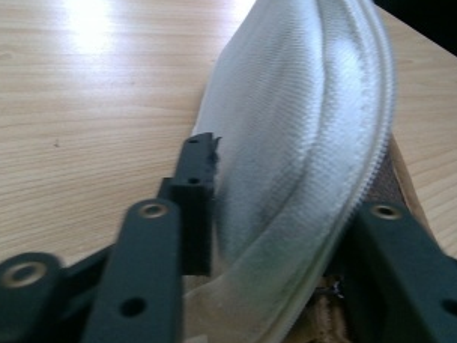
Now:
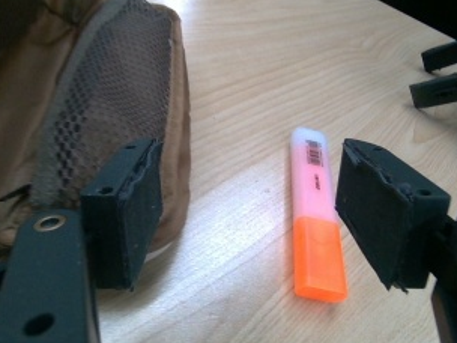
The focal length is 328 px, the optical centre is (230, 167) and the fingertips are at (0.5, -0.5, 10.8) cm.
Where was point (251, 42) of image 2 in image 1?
[405, 119]
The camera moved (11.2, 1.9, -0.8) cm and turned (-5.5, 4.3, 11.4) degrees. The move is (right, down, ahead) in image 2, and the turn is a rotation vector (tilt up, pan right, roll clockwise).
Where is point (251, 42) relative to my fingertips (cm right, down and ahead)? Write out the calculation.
In image 1: (405, 119)
Lens distortion: small
Without the rotation = (405, 119) rotated by (5.5, -4.3, -11.4) degrees = (363, 58)
Shift in x = 363 - 251 = 112 px
Pixels from centre = 363 - 230 = 133 px
Depth = (focal length × move right - pixels from centre × move ahead) / shift = (328 × 11.2 - 133 × (-0.8)) / 112 = (3673.6 - (-106.4)) / 112 = 3780 / 112 = 33.8 cm
Right of the camera = (x - centre x) × depth / focal length = (251 - 230) × 33.8 / 328 = 2.2 cm
Down from the camera = (y - centre y) × depth / focal length = (42 - 167) × 33.8 / 328 = -12.9 cm
From the fingertips = (right, down, depth) - fingertips = (2.2, -12.9, 33.8) - (0.5, -0.5, 10.8) = (1.7, -12.4, 23.0) cm
Between the fingers? no
